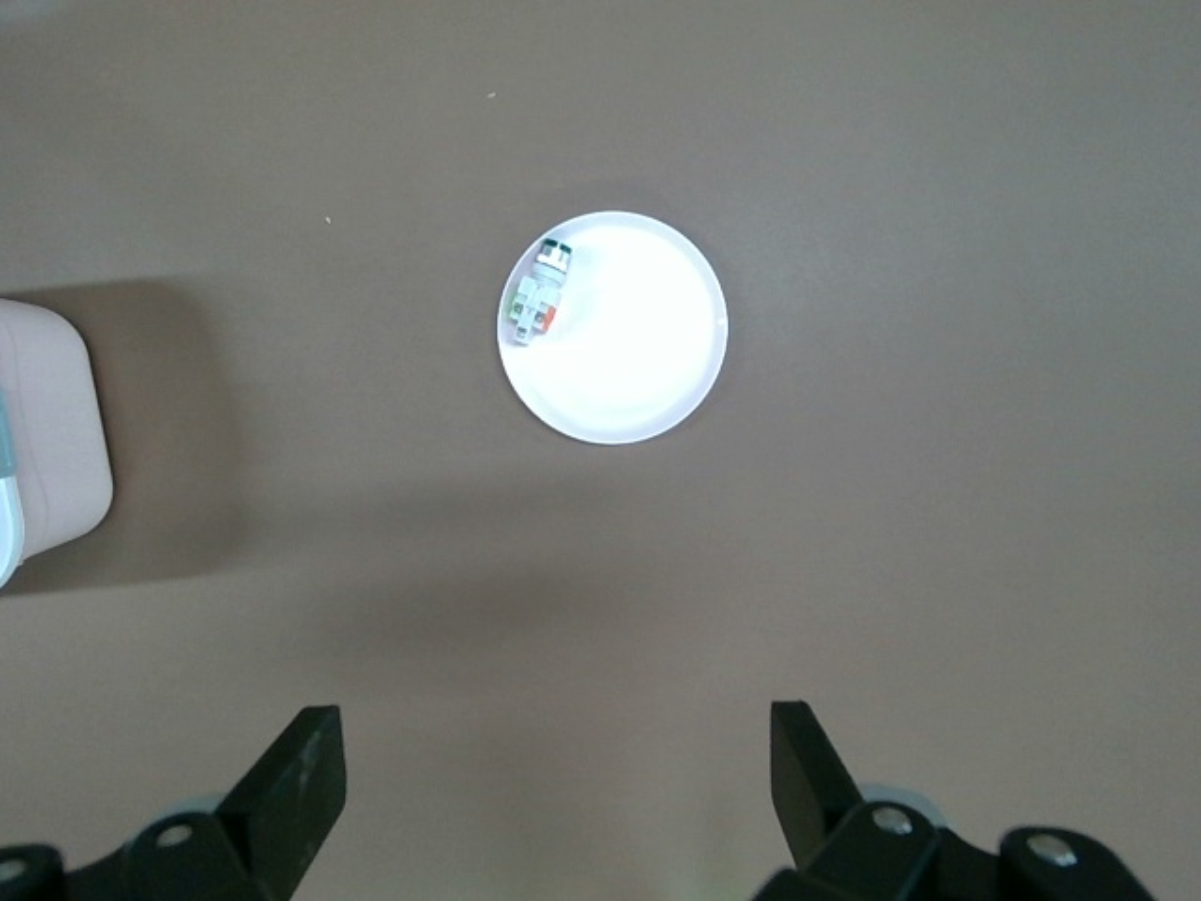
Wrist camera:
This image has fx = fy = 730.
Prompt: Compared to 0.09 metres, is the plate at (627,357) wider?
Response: Yep

